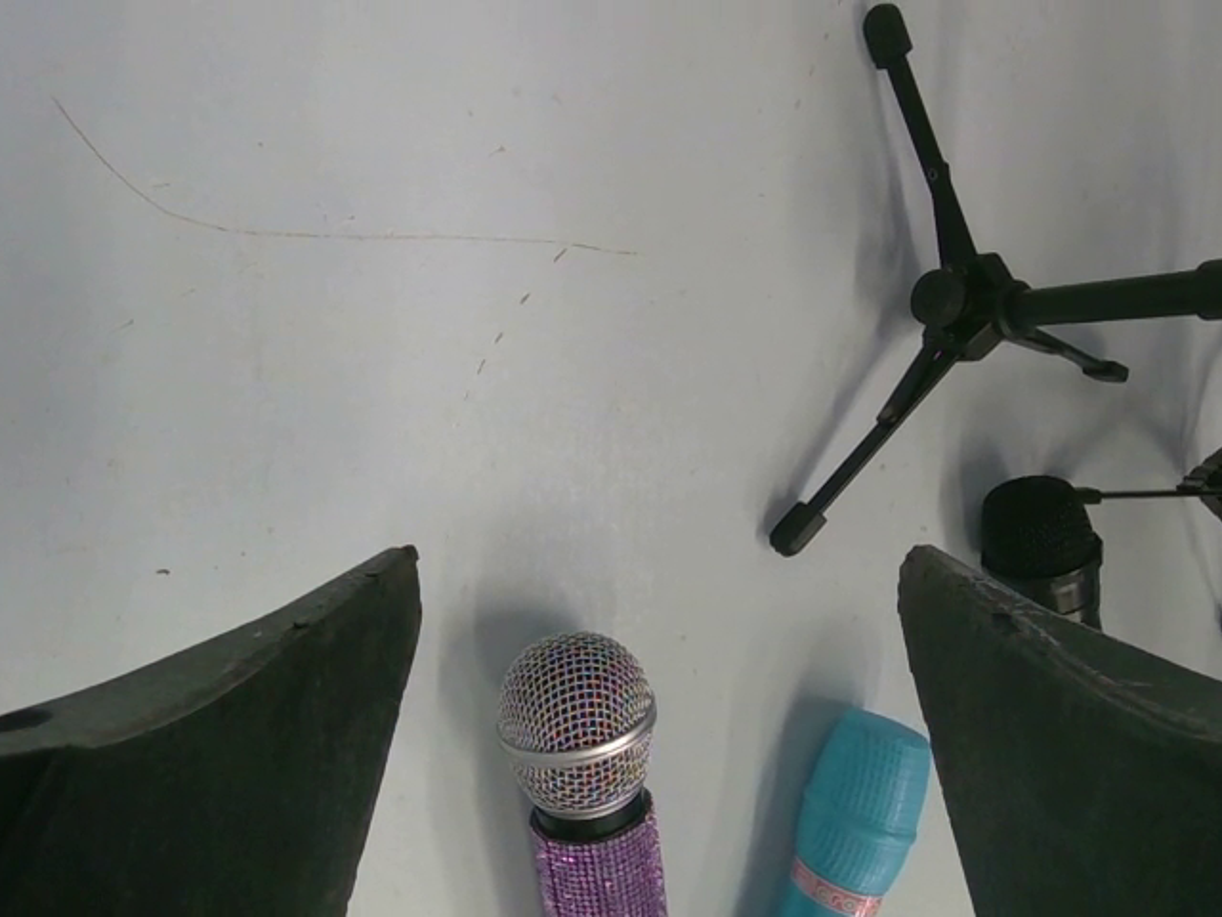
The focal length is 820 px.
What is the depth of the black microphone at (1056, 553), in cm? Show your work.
Real size ≈ 4.8 cm
Edges: (982, 553), (1100, 553)
Apparent size = 1100 − 982 = 118 px
Depth = focal length × real size ÷ apparent size = 820 × 4.8 ÷ 118 = 33.4 cm
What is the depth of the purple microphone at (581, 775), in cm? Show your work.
Real size ≈ 3.8 cm
Edges: (518, 779), (644, 773)
Apparent size = √((644 − 518)² + (779 − 773)²) = 126 px
Depth = focal length × real size ÷ apparent size = 820 × 3.8 ÷ 126 = 24.7 cm
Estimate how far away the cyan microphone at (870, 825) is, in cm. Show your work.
Real size ≈ 4.3 cm
Edges: (802, 808), (915, 837)
Apparent size = √((915 − 802)² + (837 − 808)²) = 117 px
Depth = focal length × real size ÷ apparent size = 820 × 4.3 ÷ 117 = 30.1 cm
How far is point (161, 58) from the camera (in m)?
0.217
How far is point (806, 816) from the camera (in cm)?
32.3
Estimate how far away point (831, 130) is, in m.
0.321
